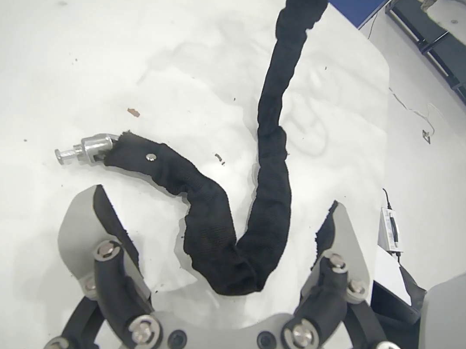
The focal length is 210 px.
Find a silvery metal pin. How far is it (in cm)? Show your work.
Position in the image: (82, 150)
Endpoints: (57, 159), (113, 143)
Span in pixels = sqrt((113 - 57)^2 + (159 - 143)^2) = 58 px
True span: about 3.8 cm
Depth = focal length * true span / span in pixels = 210 * 3.8 / 58 = 13.8 cm
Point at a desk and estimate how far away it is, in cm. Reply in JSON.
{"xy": [43, 47], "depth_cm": 15.7}
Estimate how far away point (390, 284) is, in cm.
59.1
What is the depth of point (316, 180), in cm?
23.0
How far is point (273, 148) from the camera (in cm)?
20.4
